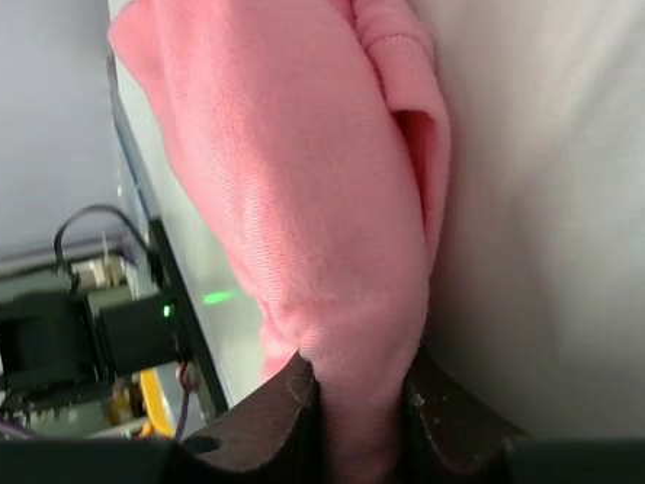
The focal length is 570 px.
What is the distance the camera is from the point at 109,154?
74.1 centimetres

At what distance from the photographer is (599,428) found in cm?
9.5

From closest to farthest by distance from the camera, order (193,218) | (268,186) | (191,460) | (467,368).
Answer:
(191,460)
(268,186)
(467,368)
(193,218)

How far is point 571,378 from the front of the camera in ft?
0.324

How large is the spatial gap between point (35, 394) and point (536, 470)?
18.00 inches

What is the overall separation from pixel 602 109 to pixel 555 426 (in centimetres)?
6.0

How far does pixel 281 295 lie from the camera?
102mm

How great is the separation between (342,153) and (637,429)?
0.222 ft

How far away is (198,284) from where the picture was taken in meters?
0.433

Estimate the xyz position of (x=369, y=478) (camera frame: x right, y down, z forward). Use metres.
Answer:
(0.008, 0.042, 0.100)

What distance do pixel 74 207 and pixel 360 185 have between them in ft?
2.498

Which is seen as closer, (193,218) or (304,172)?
(304,172)

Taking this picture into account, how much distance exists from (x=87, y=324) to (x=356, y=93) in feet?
1.361

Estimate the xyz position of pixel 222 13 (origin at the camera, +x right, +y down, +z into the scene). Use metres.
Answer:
(-0.018, -0.041, 0.104)

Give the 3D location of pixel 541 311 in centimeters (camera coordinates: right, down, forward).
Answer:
(4.1, 1.3, 10.2)

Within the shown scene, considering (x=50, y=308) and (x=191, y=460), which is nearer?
(x=191, y=460)

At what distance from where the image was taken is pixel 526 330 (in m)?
0.107

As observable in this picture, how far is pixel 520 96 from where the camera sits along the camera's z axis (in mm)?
96

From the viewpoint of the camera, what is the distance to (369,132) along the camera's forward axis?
0.103 m

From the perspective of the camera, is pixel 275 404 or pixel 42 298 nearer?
pixel 275 404

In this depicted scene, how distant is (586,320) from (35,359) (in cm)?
41.6

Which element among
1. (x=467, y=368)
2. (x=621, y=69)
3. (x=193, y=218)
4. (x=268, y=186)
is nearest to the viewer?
(x=621, y=69)

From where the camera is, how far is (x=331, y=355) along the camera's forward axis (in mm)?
99
